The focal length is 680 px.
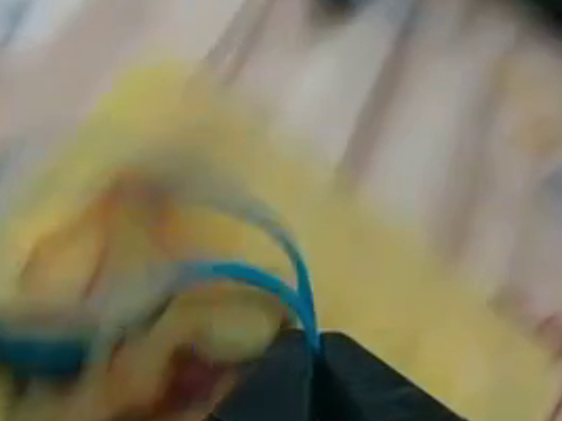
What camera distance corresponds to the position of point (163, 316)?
32.3cm

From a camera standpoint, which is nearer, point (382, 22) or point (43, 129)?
point (43, 129)

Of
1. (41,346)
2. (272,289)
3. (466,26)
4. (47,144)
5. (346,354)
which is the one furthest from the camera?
(466,26)

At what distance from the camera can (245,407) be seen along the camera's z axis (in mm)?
76

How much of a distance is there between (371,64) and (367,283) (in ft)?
0.53

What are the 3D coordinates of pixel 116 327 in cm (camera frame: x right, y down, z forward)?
(-7.6, 5.4, 31.0)

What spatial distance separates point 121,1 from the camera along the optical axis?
1.289ft

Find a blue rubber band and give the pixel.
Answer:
(123, 287)

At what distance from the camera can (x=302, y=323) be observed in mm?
358

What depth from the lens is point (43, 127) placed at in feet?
1.11

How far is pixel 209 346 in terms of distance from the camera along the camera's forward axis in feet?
1.08

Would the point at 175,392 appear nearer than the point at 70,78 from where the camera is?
Yes

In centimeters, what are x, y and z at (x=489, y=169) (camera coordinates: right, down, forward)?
(14.5, -2.8, 48.4)

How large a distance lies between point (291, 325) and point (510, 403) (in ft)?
0.50

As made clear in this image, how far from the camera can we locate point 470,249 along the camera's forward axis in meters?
0.44

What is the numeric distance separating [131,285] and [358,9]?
0.895ft

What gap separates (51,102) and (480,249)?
0.28 m

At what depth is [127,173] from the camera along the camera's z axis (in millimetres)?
348
